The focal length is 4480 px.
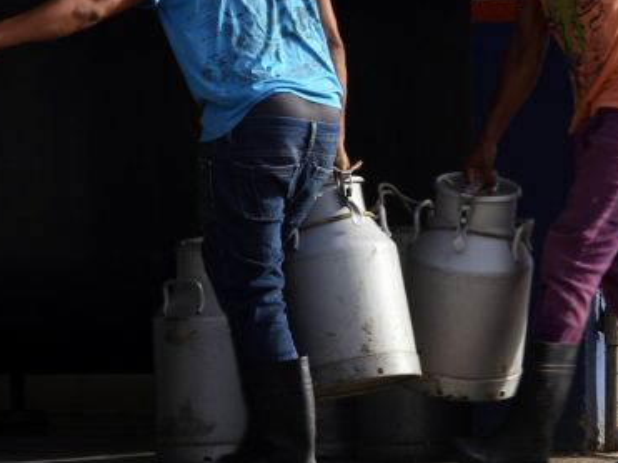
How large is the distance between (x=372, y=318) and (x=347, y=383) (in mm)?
238

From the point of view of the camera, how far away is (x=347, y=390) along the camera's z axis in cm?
1450

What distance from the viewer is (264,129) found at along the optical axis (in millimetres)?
13711

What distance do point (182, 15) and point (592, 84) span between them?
144 centimetres

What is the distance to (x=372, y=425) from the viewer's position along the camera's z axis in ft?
51.2

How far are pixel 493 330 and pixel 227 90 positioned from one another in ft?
4.90

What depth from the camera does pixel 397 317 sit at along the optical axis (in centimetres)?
1432

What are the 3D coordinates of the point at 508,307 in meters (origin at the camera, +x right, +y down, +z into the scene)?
(0.66, 0.25, 14.73)

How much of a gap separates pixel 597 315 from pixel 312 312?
6.25 feet

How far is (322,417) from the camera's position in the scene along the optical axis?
1564cm

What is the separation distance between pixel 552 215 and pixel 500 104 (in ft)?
3.53

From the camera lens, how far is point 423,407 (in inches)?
615

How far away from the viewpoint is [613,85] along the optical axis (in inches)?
565

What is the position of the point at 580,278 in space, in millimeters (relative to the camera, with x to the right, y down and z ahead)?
(873, 153, 14383)

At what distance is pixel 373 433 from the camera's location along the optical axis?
1560 centimetres

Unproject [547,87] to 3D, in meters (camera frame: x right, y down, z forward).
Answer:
(0.84, -0.51, 15.69)

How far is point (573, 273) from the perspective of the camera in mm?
14375

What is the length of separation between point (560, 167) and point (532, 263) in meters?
0.91
